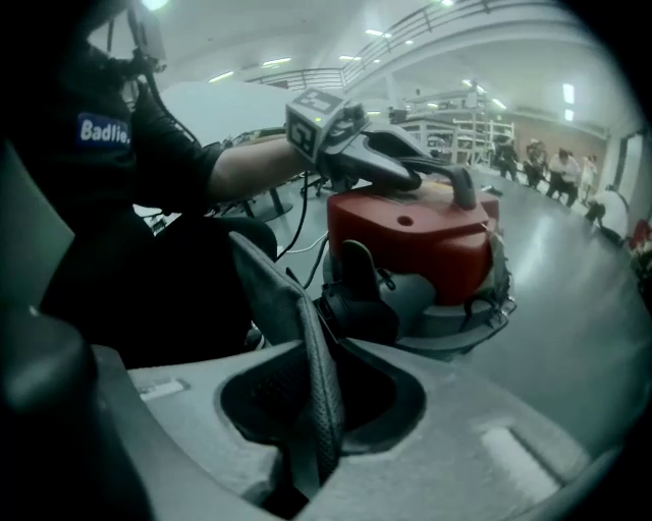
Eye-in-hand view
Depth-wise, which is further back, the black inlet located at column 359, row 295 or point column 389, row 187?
point column 389, row 187
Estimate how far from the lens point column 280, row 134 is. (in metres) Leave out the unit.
1.086
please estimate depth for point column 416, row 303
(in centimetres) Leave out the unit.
11.5
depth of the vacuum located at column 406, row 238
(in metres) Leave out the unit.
0.104
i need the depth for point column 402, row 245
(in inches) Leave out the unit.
4.3
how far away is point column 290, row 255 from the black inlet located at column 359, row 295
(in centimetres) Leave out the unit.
80.6
